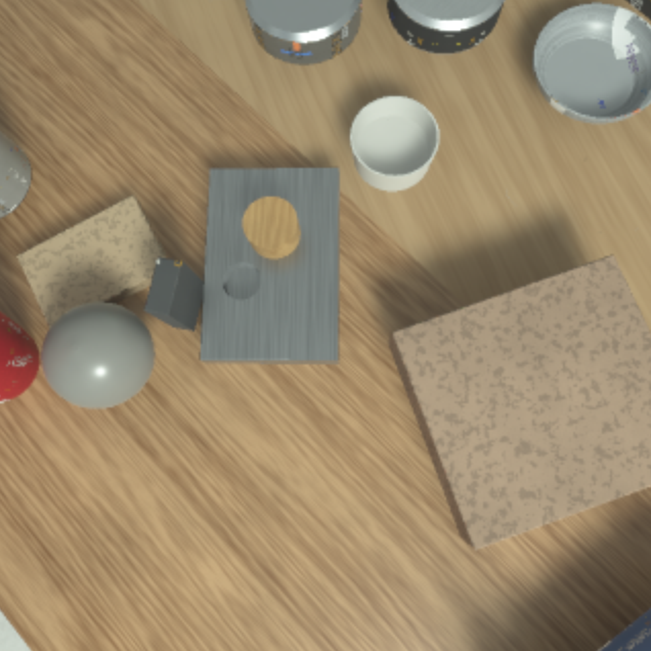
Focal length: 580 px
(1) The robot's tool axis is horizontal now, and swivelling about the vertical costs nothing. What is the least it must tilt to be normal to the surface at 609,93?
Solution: About 90 degrees.
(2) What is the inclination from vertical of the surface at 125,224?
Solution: About 90 degrees.
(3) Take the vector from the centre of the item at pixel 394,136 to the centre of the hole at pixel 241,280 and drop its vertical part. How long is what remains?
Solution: About 14.2 centimeters.
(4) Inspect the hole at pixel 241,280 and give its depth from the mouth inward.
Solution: About 1.3 centimeters.
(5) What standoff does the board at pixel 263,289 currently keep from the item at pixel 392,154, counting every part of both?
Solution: About 1.3 centimeters.
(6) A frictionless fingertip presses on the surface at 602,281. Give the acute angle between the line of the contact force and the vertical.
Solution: About 0 degrees.
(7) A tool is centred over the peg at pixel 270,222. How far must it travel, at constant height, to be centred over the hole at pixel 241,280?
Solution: About 3.9 centimeters.
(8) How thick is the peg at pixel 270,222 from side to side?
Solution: About 3.5 centimeters.
